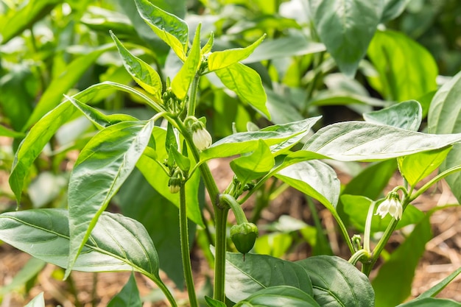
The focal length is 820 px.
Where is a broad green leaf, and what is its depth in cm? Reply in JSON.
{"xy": [101, 177], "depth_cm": 39.9}
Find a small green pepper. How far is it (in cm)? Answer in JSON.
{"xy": [244, 236], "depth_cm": 43.3}
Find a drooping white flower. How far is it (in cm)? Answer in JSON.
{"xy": [201, 136], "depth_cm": 44.5}
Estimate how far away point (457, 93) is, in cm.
56.3
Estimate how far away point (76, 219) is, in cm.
38.3
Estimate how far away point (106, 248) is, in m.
0.487
